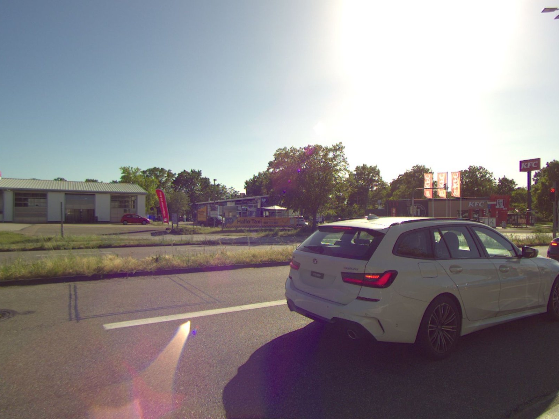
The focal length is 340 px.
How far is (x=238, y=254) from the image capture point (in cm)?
984

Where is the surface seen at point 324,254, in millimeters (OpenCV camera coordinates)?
(482, 467, 3734)

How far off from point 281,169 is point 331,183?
4.98 metres

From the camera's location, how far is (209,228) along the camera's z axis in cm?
3193

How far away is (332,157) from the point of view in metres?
32.6

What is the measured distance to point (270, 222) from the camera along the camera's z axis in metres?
36.4

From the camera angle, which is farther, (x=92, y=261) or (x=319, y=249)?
(x=92, y=261)

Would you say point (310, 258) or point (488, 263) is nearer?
point (310, 258)

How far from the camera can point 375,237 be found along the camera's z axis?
144 inches

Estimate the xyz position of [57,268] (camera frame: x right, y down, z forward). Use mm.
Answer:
(-4811, 1222, 7262)

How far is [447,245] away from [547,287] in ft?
8.43

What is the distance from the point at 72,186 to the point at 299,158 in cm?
3682

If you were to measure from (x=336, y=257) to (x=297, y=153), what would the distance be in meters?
30.9

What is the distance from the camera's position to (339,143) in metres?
33.5

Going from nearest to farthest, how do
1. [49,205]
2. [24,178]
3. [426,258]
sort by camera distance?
[426,258] < [49,205] < [24,178]

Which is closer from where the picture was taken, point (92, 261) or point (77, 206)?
point (92, 261)

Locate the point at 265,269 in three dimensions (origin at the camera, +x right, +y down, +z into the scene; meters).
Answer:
(-0.37, 1.50, 8.96)

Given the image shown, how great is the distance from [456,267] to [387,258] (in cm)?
96

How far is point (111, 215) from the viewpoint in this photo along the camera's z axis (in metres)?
52.1

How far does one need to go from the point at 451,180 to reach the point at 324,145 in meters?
33.6

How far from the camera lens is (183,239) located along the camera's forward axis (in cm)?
2165

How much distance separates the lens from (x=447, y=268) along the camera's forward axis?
385 cm

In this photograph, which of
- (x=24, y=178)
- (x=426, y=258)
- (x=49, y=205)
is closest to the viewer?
(x=426, y=258)
